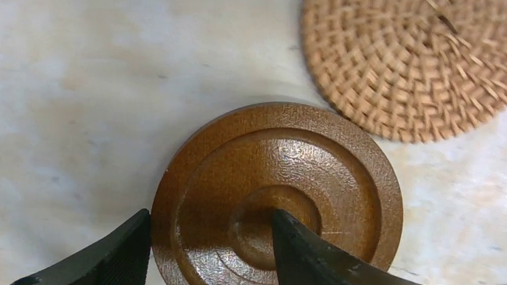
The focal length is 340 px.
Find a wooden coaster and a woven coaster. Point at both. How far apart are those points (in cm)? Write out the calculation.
Wooden coaster: at (281, 155), depth ~ 14.1 cm
Woven coaster: at (421, 53), depth ~ 13.2 cm
Offset in the image plane ~ 6.7 cm
Depth offset = 14.1 - 13.2 = 0.9 cm
Distance = sqrt(offset in the image plane**2 + depth offset**2) = sqrt(6.7**2 + 0.9**2) = 6.8 cm
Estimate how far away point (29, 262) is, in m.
0.162
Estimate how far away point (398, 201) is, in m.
0.148
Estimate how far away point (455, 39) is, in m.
0.131
